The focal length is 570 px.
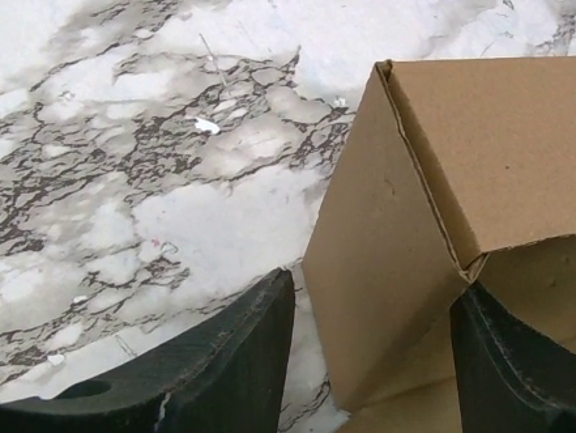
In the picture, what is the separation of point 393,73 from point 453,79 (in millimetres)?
14

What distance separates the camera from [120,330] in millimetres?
175

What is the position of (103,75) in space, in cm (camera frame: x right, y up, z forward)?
(-6.4, 5.0, 21.6)

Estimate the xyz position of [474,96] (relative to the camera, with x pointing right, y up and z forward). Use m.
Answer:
(0.042, 0.027, 0.121)

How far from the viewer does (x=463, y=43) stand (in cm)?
26.5

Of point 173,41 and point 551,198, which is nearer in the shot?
point 551,198

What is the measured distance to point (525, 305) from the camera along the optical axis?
0.206m

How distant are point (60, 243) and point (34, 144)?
0.036 metres

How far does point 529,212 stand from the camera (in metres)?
0.104

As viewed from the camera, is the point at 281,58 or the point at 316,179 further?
the point at 281,58

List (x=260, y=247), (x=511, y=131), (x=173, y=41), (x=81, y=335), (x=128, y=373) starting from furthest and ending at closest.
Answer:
1. (x=173, y=41)
2. (x=260, y=247)
3. (x=81, y=335)
4. (x=511, y=131)
5. (x=128, y=373)

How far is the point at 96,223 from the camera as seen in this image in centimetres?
18.9

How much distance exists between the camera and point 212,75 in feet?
0.739

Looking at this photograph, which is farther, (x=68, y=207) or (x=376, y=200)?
(x=68, y=207)

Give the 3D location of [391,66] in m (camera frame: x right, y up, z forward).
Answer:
(0.023, 0.034, 0.124)

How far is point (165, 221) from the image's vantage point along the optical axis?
0.193 meters

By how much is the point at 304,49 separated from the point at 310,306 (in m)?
0.114

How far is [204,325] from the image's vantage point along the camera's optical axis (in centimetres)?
11.1

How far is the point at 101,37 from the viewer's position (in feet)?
0.734

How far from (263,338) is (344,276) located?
46 mm

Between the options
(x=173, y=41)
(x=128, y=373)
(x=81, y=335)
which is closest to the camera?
(x=128, y=373)

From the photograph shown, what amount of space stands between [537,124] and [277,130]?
0.116 meters

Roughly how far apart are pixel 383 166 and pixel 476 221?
0.100 feet
